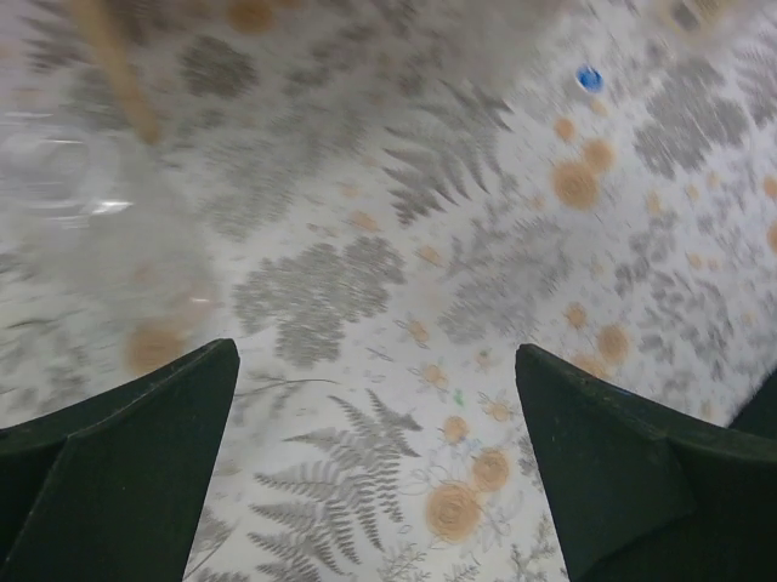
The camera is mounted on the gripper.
Compared with the fingertips, the small blue cap seen at (589, 79) sits off to the side by 19.1 cm right.
From the lens, the small blue cap seen at (589, 79) is about 43.0 cm away.
